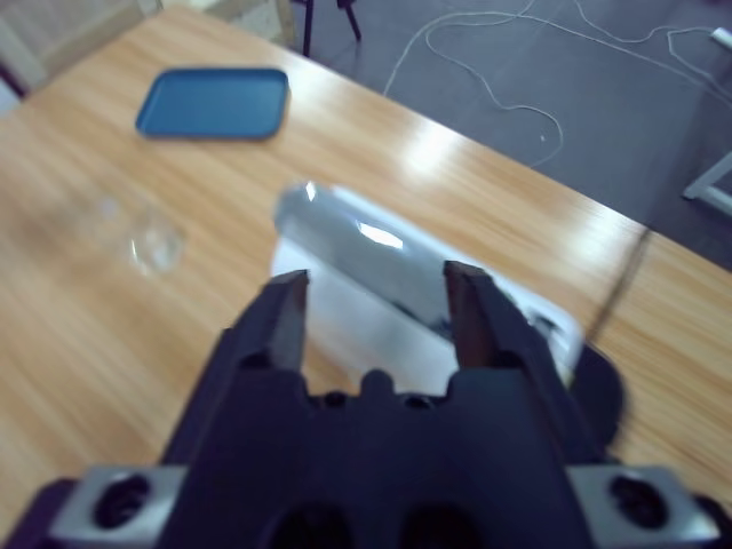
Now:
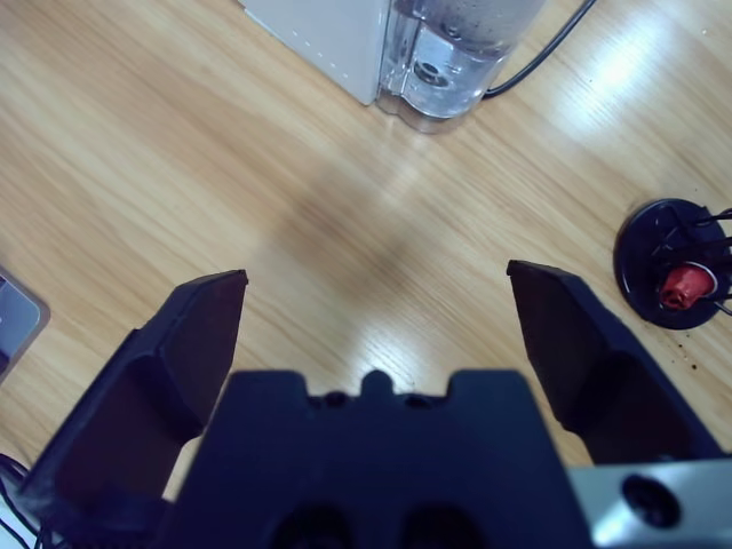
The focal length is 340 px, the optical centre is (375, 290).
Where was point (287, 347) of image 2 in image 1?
out of view
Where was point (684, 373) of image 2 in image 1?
out of view
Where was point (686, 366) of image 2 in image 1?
out of view
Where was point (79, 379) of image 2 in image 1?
out of view
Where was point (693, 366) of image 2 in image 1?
out of view
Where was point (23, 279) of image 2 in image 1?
out of view
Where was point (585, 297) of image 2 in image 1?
on the gripper
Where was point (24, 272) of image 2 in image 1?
out of view
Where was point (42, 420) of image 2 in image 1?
out of view
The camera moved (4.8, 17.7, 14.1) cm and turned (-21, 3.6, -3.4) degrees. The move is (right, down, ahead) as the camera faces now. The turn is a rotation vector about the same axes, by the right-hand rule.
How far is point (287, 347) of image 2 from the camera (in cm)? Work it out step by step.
Same point in image 1: out of view, so can't triangulate
Depth by eye ≈ 25.7 cm
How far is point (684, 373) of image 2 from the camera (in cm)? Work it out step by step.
Same point in image 1: out of view, so can't triangulate
Depth by eye ≈ 28.5 cm
